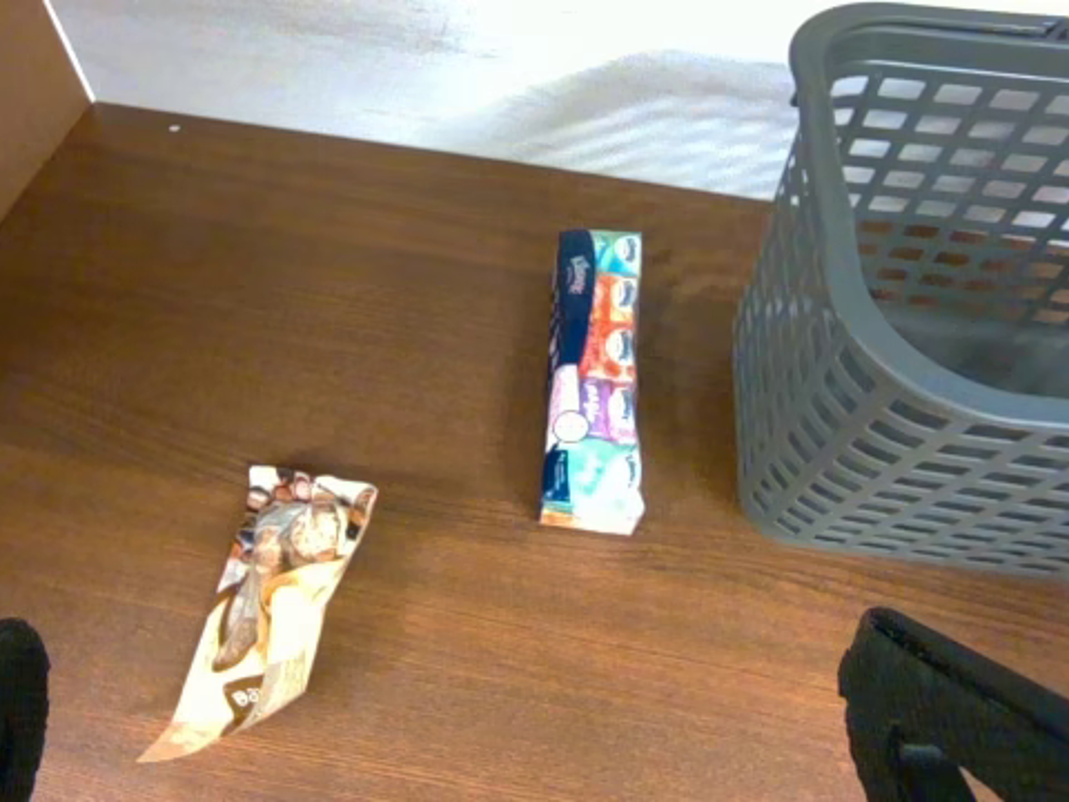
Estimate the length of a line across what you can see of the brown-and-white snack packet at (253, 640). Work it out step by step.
Physical size: about 18.1 cm
Opposite edges: (215, 740), (316, 478)
Size in the image = sqrt((316 - 215)^2 + (740 - 478)^2) = 281 px
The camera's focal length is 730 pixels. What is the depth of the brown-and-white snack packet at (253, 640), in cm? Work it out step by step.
Distance from the camera = focal length * physical size / size in the image = 730 * 18.1 / 281 = 47.0 cm
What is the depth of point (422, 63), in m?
0.696
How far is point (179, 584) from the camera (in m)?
0.529
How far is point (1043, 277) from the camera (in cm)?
60.2
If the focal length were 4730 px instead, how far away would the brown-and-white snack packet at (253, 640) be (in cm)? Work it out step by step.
Distance from the camera = focal length * physical size / size in the image = 4730 * 18.1 / 281 = 304.7 cm
